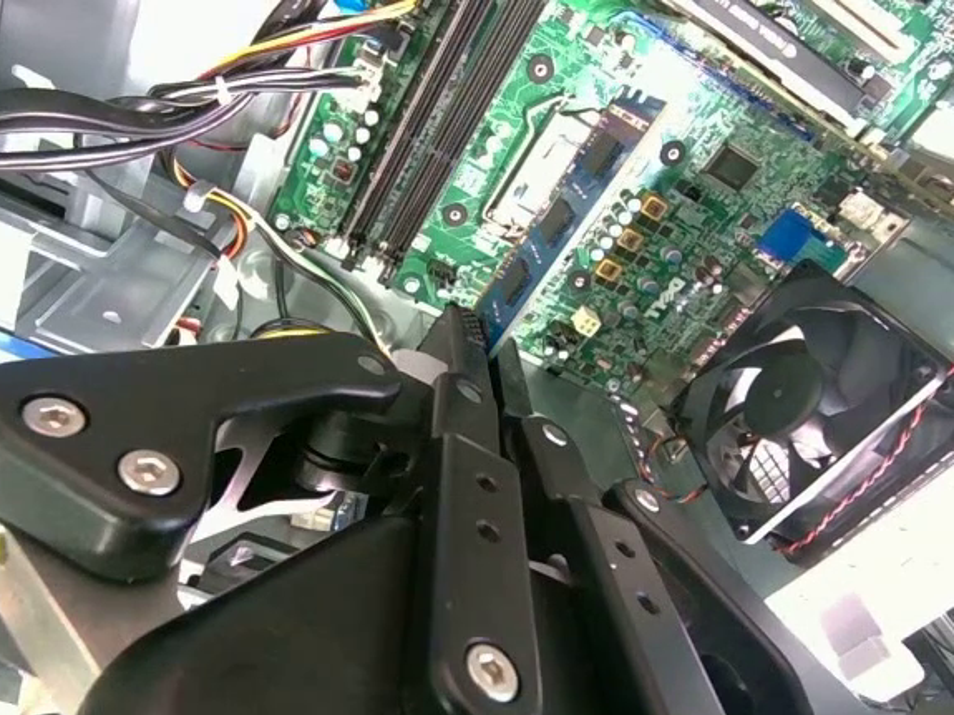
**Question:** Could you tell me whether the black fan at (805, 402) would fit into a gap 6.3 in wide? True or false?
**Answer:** True.

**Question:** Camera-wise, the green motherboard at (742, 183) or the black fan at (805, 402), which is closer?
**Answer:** The black fan is closer to the camera.

